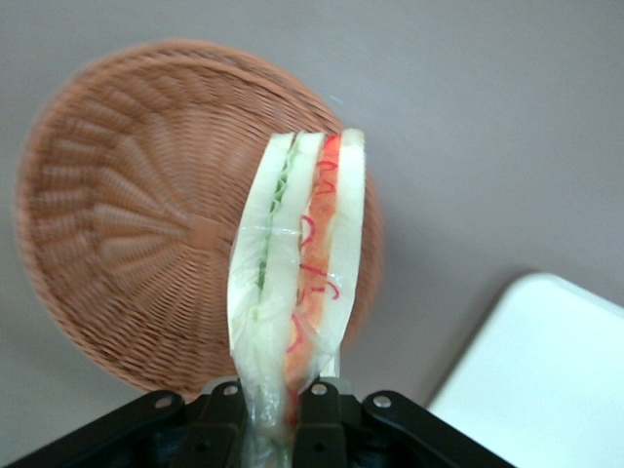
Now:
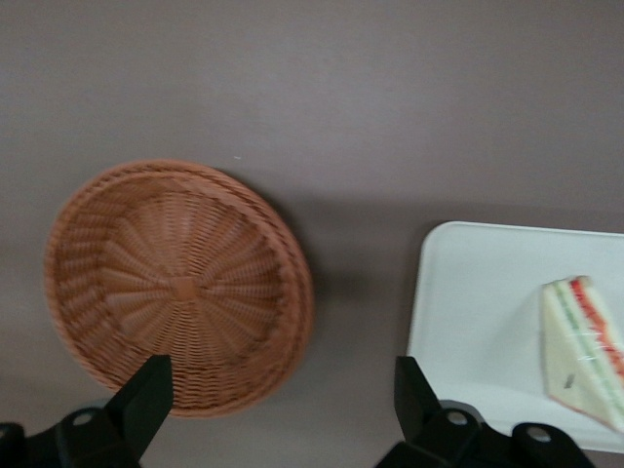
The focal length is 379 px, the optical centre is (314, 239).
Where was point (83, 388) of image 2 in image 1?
[19, 305]
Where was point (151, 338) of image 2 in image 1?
[134, 278]
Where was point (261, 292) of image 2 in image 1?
hidden
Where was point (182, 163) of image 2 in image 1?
[282, 73]
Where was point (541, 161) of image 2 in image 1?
out of view
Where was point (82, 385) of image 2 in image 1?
[19, 301]
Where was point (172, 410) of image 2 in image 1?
[129, 377]
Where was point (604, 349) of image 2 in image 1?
out of view
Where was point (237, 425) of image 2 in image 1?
hidden
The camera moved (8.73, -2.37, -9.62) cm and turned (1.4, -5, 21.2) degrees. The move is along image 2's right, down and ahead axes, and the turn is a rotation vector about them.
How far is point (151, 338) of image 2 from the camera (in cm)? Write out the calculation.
Same point in image 1: (134, 278)
Lens distortion: small
Corrected for the turn = (134, 278) rotated by (-1.4, 5, -21.2) degrees = (198, 340)
Shift in x = 198 - 151 = 47 px
Pixels from centre = 198 - 314 = -116 px
Depth = (focal length · move right - pixels from centre · move ahead) / shift = (379 · 8.73 - (-116) · (-9.62)) / 47 = (3308.67 - 1115.92) / 47 = 2192.75 / 47 = 46.7 cm
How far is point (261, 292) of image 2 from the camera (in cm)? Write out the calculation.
Same point in image 1: hidden, so can't triangulate
Estimated depth ≈ 43.3 cm
